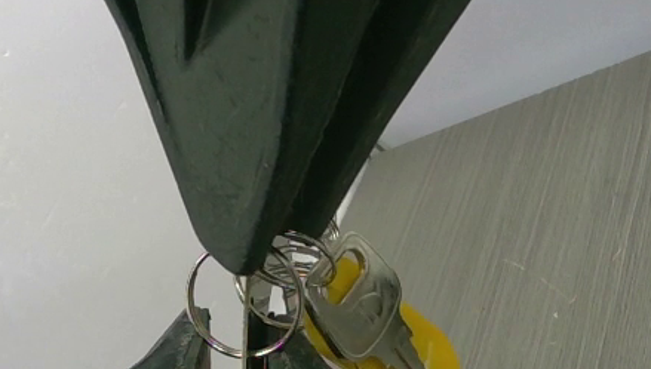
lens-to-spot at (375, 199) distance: 86.6 centimetres
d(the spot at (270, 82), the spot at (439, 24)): 2.4 centimetres
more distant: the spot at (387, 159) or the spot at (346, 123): the spot at (387, 159)
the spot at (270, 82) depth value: 8.0 centimetres
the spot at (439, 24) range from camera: 8.8 centimetres
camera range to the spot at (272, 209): 9.2 centimetres
